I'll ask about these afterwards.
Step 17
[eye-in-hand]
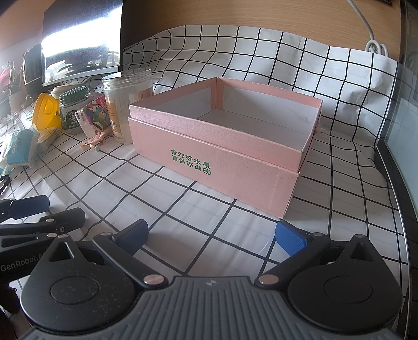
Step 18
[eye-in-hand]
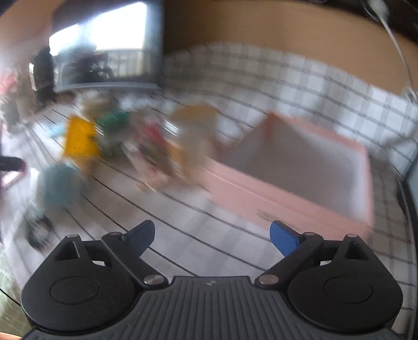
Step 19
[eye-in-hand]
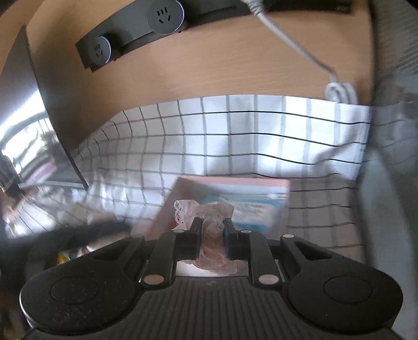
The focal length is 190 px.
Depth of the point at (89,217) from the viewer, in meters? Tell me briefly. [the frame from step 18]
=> The camera depth at the point at (89,217) is 0.235 m.
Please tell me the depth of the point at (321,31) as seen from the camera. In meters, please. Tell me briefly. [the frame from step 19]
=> The point at (321,31) is at a depth of 0.189 m.
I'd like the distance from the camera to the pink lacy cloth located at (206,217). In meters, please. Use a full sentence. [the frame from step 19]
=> Looking through the camera, the pink lacy cloth located at (206,217) is about 0.122 m away.
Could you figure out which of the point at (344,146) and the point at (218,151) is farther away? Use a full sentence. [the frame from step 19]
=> Out of the point at (344,146) and the point at (218,151), the one further from the camera is the point at (218,151).
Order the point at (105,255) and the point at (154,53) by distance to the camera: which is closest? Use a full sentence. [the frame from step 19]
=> Of the point at (105,255) and the point at (154,53), the one in front from the camera's view is the point at (105,255).
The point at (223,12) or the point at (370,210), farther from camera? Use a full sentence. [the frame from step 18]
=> Checking the point at (223,12) against the point at (370,210), the farther from the camera turns out to be the point at (223,12).
